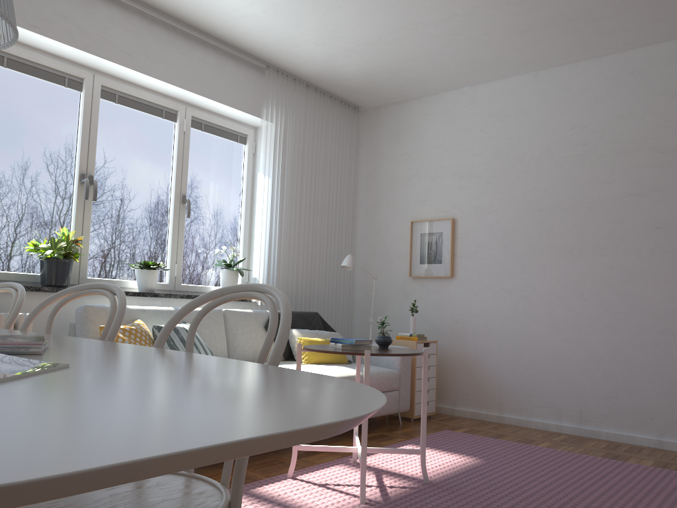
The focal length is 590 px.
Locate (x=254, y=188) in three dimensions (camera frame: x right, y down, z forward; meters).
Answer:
(-0.74, -0.67, 5.14)

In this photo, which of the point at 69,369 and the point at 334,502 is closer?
the point at 69,369

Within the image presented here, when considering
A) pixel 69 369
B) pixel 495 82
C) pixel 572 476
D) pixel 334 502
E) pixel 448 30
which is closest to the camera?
pixel 69 369

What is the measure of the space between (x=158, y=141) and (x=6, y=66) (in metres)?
1.12

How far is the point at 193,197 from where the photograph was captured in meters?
4.69

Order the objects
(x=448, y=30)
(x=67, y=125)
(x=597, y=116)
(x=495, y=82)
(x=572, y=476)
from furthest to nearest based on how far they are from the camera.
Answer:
(x=495, y=82) > (x=597, y=116) > (x=448, y=30) > (x=67, y=125) > (x=572, y=476)

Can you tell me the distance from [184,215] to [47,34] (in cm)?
155

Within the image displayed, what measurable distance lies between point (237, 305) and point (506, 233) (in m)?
2.30

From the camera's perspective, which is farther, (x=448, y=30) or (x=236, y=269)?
(x=236, y=269)

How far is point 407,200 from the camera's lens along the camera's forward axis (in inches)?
219

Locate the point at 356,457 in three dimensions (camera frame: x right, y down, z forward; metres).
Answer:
(0.10, 1.09, 3.31)

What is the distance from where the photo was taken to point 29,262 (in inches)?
146

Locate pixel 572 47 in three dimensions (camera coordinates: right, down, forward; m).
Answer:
(1.76, -1.63, 4.41)

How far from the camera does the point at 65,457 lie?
0.35 m

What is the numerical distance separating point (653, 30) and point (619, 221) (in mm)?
1348

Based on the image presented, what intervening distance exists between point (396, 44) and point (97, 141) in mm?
2309

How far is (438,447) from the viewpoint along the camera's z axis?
377 cm

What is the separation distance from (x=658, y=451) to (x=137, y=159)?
4.19 m

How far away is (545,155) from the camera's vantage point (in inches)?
187

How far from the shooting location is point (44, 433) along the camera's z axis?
0.41 meters

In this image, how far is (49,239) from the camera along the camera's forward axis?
11.7 feet

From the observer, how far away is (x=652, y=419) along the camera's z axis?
162 inches
